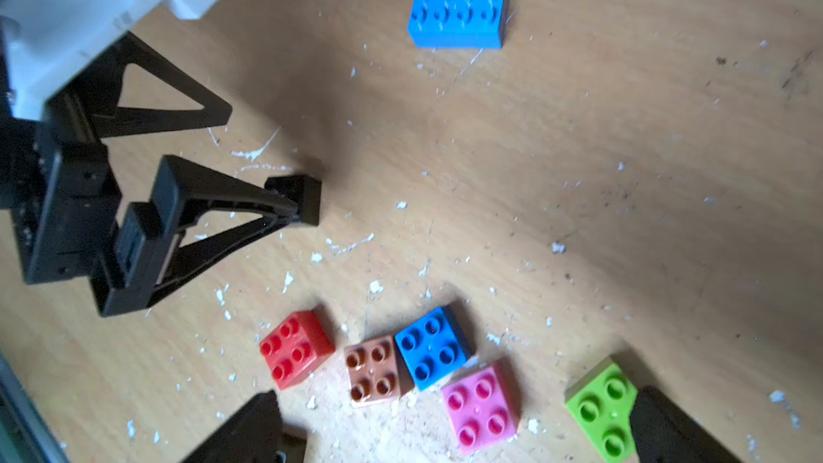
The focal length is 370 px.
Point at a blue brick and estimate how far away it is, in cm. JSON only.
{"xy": [456, 15], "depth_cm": 24.1}
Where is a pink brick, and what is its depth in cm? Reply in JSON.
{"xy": [485, 420], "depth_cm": 18.9}
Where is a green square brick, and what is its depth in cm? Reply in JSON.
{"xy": [599, 400], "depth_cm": 17.7}
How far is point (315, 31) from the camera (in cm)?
29.9
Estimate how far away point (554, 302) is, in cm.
21.0
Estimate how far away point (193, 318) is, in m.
0.275
